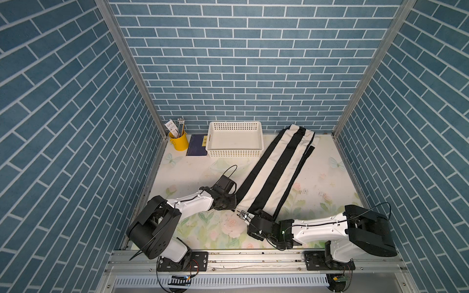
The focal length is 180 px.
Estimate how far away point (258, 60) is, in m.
0.887
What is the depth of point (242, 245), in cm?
79.5
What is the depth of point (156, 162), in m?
1.132
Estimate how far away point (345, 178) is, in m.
1.019
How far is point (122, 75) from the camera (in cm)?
84.0
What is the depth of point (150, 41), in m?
0.823
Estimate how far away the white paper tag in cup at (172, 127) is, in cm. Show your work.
Edge pixels: (167, 120), (178, 134)
Real size ≈ 10.3 cm
Size in the image = √((178 − 167)² + (134 − 120)²) = 18 px
Distance from the camera = focal length × real size / size in the image = 180 × 10.3 / 18 = 103.0 cm
